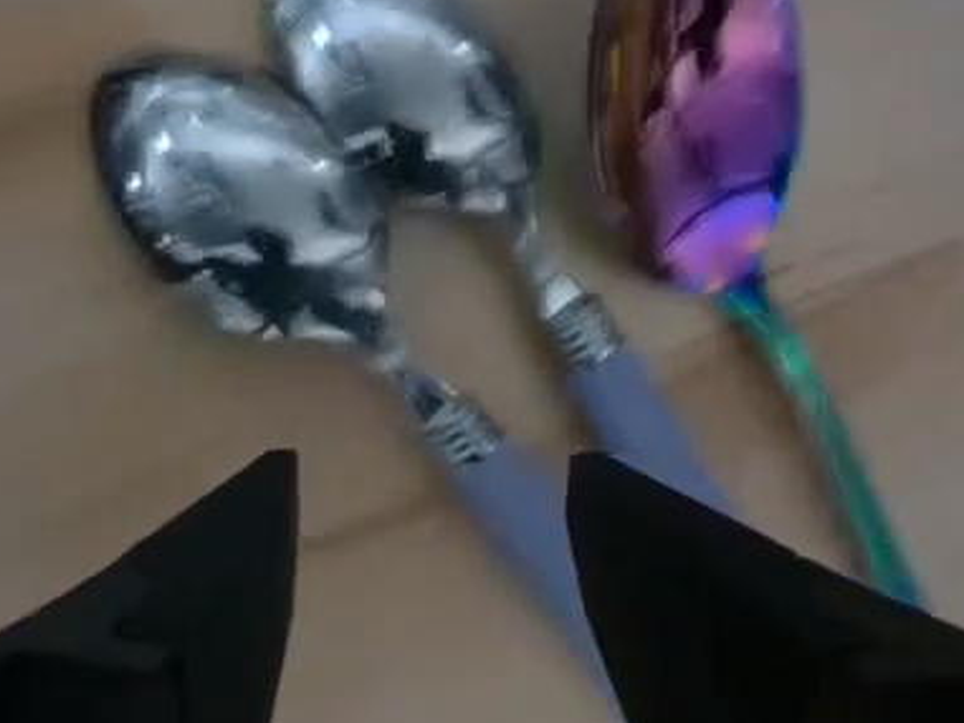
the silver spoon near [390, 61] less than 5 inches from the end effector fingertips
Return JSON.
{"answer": true}
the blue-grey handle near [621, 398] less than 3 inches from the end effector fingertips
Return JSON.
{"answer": true}
